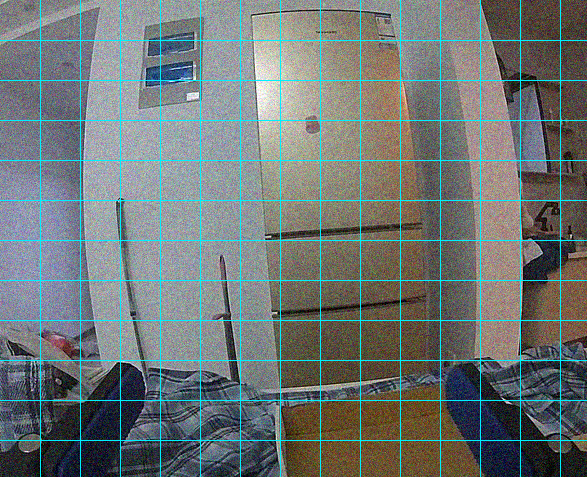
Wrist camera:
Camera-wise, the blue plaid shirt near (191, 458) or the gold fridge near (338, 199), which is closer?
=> The blue plaid shirt.
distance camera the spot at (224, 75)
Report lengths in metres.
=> 1.64 m.
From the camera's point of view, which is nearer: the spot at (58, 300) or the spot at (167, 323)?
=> The spot at (167, 323).
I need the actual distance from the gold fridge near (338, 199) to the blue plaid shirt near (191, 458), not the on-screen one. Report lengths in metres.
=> 0.96 m.
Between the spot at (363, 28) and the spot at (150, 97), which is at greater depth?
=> The spot at (150, 97).
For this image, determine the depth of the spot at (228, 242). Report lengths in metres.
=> 1.65 m.
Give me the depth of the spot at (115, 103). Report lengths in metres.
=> 1.62 m.
